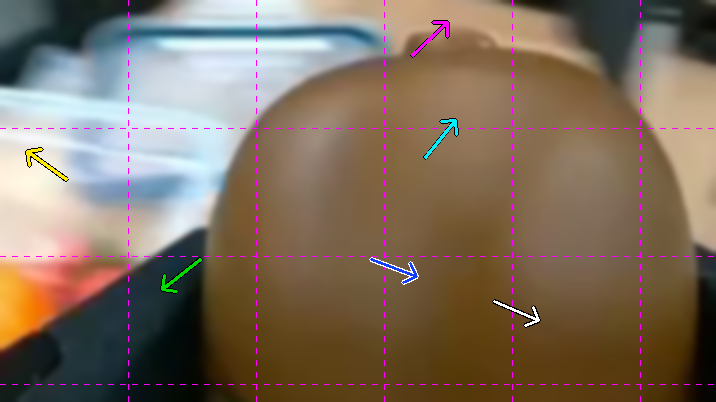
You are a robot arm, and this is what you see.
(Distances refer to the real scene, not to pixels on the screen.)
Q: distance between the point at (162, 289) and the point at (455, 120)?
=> Around 35 mm
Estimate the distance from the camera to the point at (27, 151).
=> Around 406 mm
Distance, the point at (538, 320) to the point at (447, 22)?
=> Around 507 mm
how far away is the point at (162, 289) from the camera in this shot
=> Around 87 mm
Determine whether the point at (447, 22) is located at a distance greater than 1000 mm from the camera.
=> No
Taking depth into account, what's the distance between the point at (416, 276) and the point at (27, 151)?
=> Around 372 mm
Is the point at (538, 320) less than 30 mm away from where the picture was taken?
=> No
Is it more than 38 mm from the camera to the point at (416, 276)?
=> Yes
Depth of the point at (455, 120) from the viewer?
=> Around 79 mm
